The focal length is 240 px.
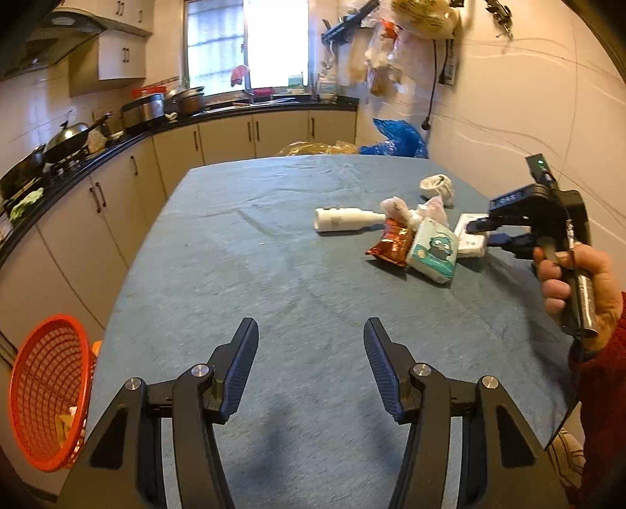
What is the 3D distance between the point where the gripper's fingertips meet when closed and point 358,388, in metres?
0.08

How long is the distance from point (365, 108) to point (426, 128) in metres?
0.71

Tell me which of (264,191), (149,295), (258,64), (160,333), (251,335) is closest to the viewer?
(251,335)

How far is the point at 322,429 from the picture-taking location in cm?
13.5

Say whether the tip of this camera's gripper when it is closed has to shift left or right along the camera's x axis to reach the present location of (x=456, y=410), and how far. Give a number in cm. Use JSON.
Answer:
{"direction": "right", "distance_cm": 5.1}

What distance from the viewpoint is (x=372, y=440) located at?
12.7 cm

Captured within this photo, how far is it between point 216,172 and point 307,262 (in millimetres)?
376

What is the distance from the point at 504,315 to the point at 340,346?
0.20 meters

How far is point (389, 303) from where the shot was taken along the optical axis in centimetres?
22.5

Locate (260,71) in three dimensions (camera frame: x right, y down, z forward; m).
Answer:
(-0.443, -1.648, 1.596)

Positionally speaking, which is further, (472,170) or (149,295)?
(472,170)

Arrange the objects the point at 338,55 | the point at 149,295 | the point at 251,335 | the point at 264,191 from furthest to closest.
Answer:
the point at 338,55 > the point at 264,191 > the point at 149,295 > the point at 251,335

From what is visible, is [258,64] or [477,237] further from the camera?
[258,64]

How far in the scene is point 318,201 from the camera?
386 millimetres

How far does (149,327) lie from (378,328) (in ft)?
0.69

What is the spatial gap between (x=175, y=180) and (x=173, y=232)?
4.947ft

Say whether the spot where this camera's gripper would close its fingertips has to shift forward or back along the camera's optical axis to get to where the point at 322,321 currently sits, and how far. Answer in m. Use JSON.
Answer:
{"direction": "forward", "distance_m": 0.079}

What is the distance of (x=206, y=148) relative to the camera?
140.3cm

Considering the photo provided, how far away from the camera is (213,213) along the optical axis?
353mm

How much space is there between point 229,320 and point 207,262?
9.3 centimetres

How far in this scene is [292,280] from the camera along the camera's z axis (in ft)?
0.81

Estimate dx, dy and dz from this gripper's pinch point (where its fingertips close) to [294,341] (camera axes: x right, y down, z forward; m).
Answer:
(-0.014, 0.032, 0.062)

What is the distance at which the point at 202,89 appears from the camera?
1.40 metres

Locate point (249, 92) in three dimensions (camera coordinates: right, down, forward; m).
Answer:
(-0.499, -1.355, 1.550)

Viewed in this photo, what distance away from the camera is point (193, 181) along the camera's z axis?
0.47m

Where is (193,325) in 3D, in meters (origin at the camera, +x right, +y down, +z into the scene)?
(-0.108, 0.060, 0.198)

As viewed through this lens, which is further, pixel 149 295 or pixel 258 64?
pixel 258 64
